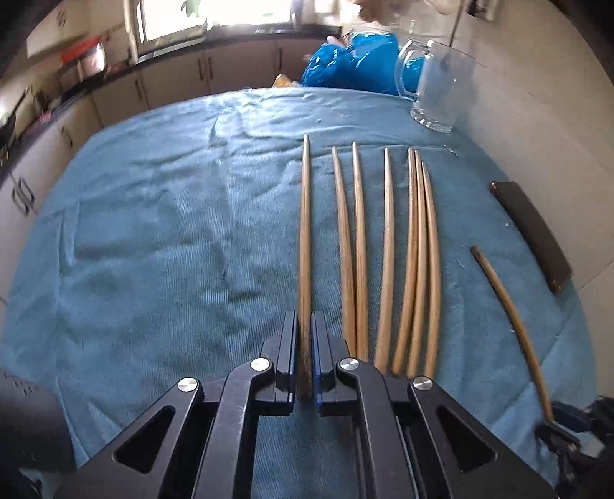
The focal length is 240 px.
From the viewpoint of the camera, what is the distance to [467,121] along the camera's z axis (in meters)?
0.395

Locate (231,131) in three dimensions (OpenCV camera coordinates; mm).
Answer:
(-87, -148, 242)

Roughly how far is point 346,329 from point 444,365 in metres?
0.071

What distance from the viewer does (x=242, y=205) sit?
0.176 metres

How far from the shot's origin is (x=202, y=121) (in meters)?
0.260

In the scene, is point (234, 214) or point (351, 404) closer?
point (351, 404)

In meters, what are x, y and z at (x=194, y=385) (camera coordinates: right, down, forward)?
(-0.038, 0.044, 0.066)

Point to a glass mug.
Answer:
(437, 88)

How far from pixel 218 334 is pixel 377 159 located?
21.7cm

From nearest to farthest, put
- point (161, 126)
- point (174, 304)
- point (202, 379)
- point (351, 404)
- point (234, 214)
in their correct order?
point (351, 404), point (202, 379), point (174, 304), point (234, 214), point (161, 126)

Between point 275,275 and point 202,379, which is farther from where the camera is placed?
point 275,275

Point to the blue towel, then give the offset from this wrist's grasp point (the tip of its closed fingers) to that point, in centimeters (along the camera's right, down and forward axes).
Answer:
[153,238], offset (-11.6, -4.9, 2.4)

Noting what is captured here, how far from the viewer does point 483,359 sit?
11.8cm

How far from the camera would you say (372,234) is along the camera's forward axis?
0.169 meters

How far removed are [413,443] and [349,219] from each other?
151 mm

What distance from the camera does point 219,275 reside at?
0.142m

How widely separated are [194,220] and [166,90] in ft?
4.267

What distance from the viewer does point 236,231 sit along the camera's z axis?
0.530 ft

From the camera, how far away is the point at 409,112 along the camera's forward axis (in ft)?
1.073
